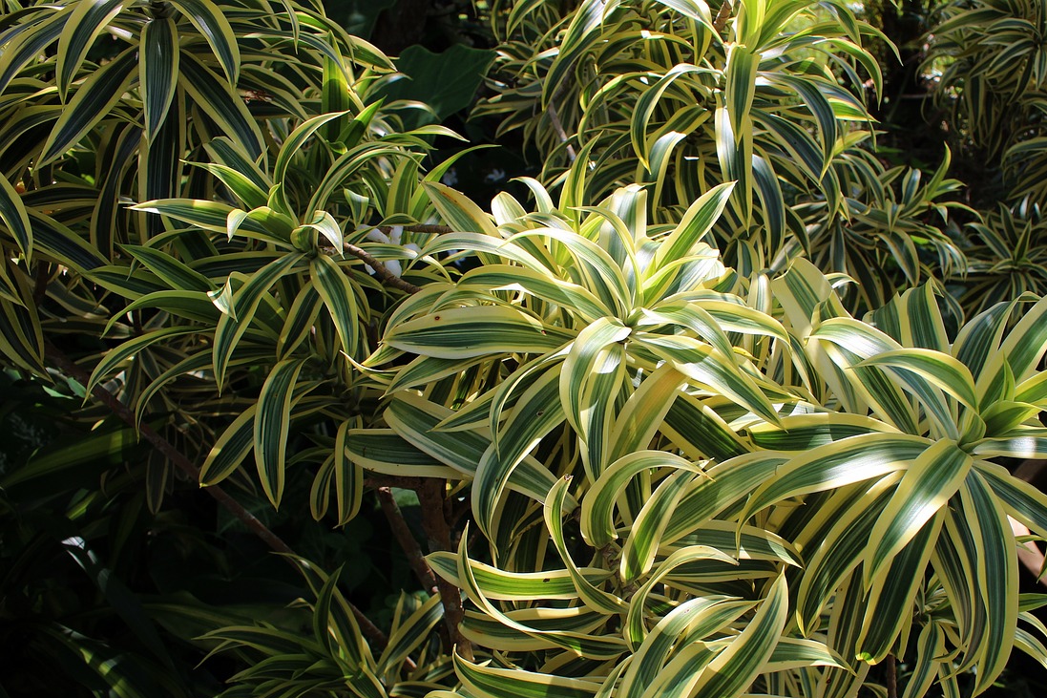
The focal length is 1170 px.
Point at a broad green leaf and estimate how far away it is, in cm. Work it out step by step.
Location: (475, 333)
Edge pixels: (383, 338), (571, 333)
Apparent size = √((571 - 383)² + (338 - 333)²) = 188 px
Physical size ≈ 14.1 cm
Distance = focal length · physical size / apparent size = 1170 · 14.1 / 188 = 87.8 cm
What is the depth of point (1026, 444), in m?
0.801
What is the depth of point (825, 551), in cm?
82.9
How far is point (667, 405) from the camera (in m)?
0.857
